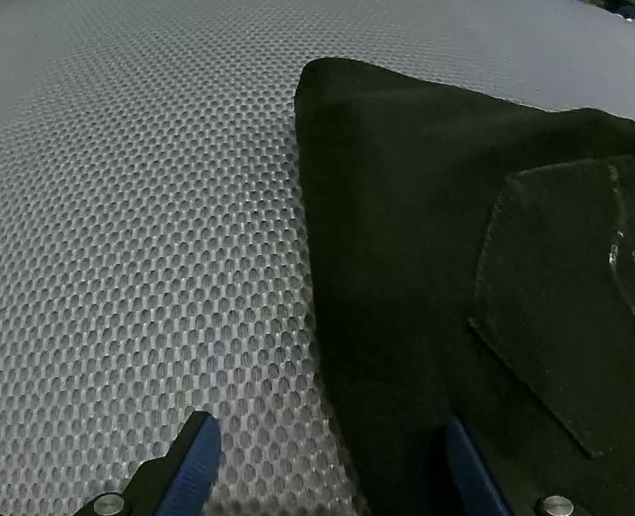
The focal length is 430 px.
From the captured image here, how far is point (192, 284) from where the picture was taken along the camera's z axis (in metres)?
0.144

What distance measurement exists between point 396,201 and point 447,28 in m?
0.207

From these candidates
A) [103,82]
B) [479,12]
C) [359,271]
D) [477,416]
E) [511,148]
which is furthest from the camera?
[479,12]

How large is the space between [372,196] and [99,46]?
20.8 cm

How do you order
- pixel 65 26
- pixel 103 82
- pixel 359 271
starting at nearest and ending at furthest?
1. pixel 359 271
2. pixel 103 82
3. pixel 65 26

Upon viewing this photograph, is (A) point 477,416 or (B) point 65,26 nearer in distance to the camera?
(A) point 477,416

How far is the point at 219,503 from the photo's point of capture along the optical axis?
10.9cm

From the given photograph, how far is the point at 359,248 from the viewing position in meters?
0.136

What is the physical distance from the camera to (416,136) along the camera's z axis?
15.4 centimetres

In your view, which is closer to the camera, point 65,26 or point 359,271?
point 359,271

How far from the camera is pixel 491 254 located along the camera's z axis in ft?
0.444

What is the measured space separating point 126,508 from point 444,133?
15.6 cm

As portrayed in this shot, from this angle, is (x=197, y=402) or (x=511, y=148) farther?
(x=511, y=148)

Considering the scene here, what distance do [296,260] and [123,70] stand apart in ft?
0.510

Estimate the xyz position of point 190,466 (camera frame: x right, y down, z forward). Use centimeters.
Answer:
(-2.9, 4.7, 8.7)

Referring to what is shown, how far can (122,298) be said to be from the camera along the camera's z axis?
0.450 ft

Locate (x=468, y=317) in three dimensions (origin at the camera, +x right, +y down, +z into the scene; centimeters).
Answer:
(4.6, 1.7, 12.5)

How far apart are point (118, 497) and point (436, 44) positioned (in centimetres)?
28.6

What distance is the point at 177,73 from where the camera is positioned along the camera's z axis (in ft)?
0.670

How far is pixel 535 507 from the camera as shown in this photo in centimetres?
6.5

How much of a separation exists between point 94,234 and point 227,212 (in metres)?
0.053

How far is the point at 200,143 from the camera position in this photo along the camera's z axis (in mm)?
177

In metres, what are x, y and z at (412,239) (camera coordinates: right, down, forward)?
(0.030, -0.006, 0.135)
